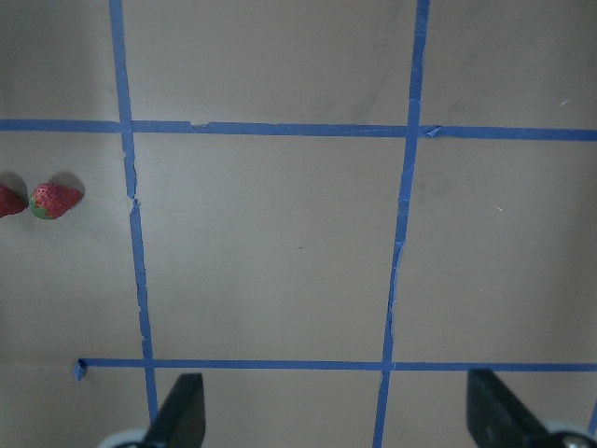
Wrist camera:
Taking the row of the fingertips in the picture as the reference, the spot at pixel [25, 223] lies above it.
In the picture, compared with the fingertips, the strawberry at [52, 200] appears higher.
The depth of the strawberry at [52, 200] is 36 centimeters.
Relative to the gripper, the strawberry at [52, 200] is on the left.
